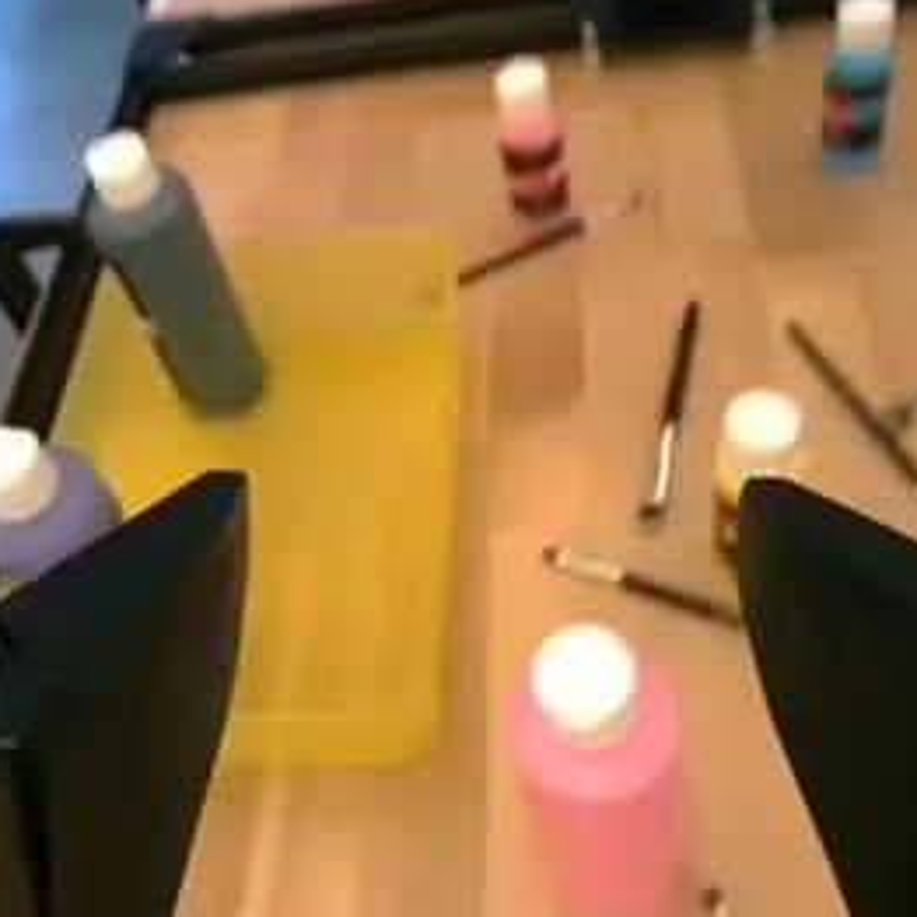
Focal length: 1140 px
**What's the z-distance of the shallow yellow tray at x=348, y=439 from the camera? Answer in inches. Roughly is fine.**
approx. 23 in

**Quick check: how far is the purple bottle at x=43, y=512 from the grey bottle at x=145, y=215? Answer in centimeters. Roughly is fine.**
approx. 16 cm

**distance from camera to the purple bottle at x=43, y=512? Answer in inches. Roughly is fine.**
approx. 16 in

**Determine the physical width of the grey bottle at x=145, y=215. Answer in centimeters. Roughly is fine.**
approx. 4 cm

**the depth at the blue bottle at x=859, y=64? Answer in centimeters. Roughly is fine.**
approx. 57 cm

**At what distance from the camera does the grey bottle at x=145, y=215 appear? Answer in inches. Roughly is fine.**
approx. 20 in

